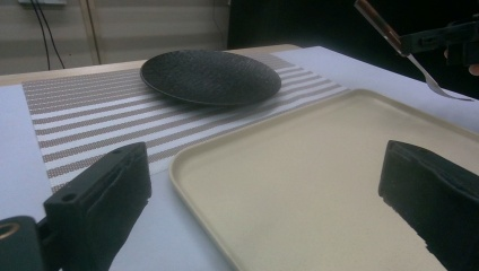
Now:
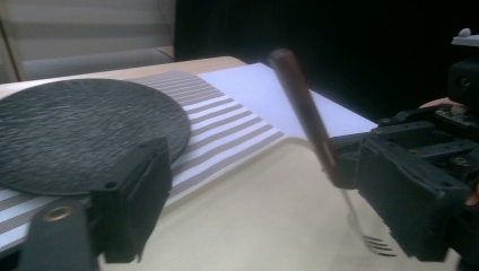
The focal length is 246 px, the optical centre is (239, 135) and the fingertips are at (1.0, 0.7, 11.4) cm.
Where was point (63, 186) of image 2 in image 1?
[192, 97]
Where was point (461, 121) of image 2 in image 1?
out of view
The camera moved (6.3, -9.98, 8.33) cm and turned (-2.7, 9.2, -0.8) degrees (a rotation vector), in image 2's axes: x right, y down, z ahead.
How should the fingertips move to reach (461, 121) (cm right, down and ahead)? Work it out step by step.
Same point in image 1: out of view, so can't triangulate
Depth by eye: about 16.7 cm
Right of the camera = (x - centre x) * depth / focal length = (461 - 239) * 16.7 / 246 = 15.1 cm
Down from the camera = (y - centre y) * depth / focal length = (121 - 135) * 16.7 / 246 = -1.0 cm
Offset = (right, down, depth) - fingertips = (15.1, -1.0, 16.7) - (1.0, 0.7, 11.4) = (14.1, -1.7, 5.3) cm
Between the fingers? no
